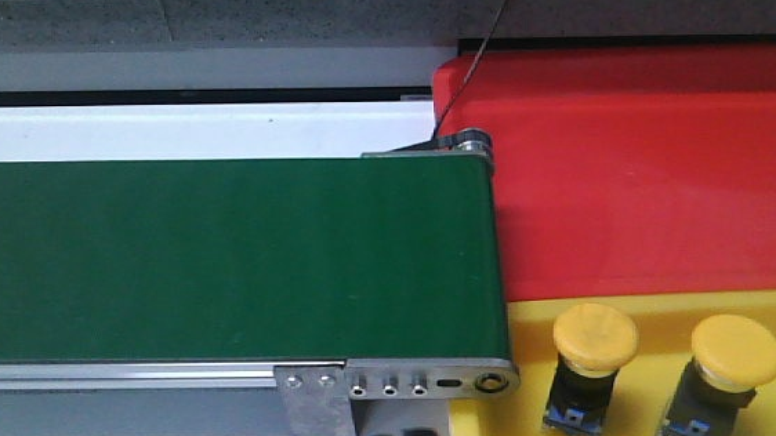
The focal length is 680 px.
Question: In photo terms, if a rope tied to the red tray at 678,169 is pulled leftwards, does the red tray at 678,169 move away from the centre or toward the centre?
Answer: toward the centre

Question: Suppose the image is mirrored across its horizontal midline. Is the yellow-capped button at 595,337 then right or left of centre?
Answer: right

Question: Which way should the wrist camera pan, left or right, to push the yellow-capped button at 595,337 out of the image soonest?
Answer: left

